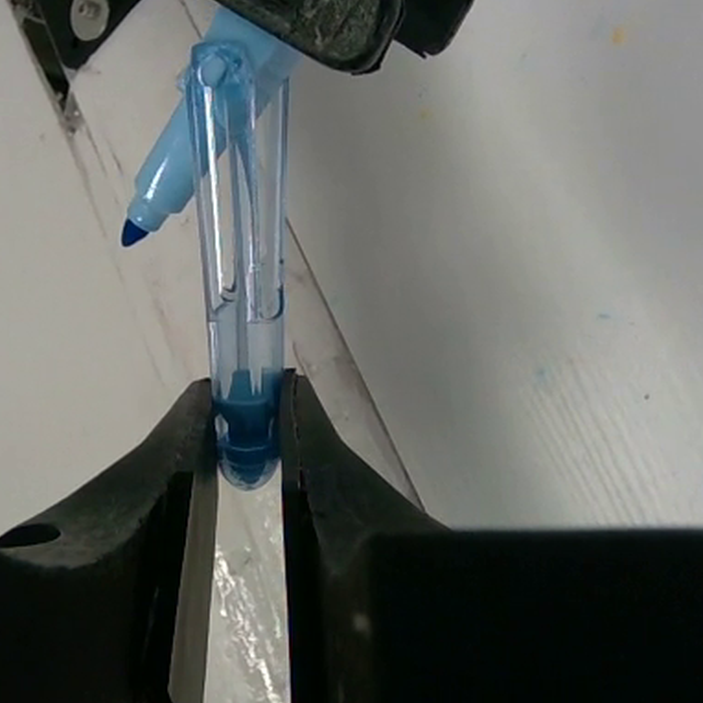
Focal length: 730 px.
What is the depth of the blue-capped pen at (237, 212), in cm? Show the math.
Actual size ≈ 8.1 cm
Edge pixels: (237, 45), (237, 486)
Size in pixels = 486 - 45 = 441 px
Distance = focal length * actual size / size in pixels = 730 * 8.1 / 441 = 13.4 cm
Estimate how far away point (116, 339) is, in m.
0.385
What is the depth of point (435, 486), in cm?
28.0
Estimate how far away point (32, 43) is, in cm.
41.0
